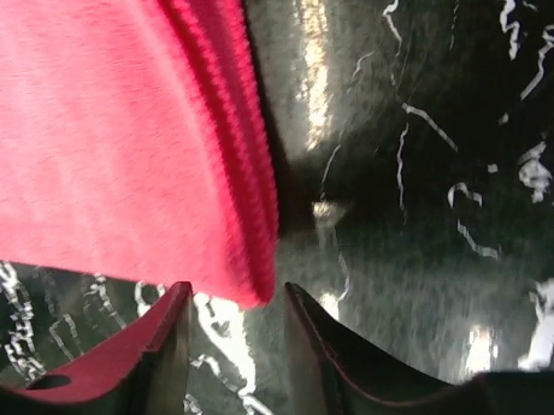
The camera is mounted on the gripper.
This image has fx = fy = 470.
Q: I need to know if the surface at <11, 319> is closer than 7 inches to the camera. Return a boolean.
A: false
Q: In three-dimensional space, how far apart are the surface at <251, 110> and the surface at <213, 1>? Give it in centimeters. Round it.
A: approx. 3 centimeters
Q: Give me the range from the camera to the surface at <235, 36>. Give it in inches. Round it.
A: approx. 5 inches
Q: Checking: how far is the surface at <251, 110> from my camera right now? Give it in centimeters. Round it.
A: approx. 14 centimeters
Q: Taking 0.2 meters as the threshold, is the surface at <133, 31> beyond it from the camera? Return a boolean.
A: false
